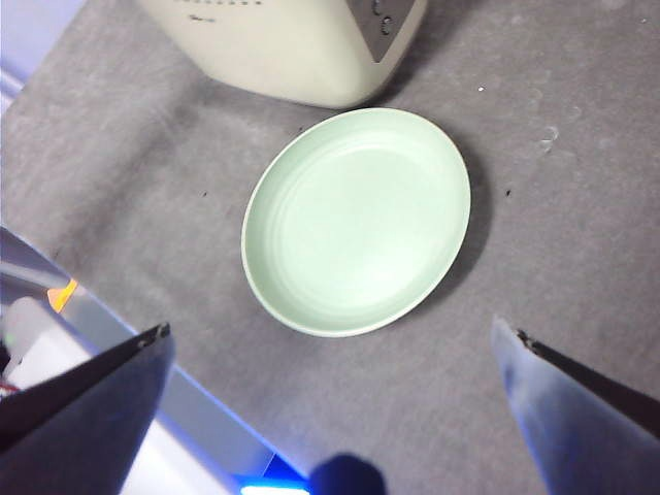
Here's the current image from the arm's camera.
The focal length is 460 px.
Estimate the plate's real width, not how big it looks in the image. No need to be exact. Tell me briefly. 196 mm or so.
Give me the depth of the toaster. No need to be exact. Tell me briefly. Maybe 369 mm.
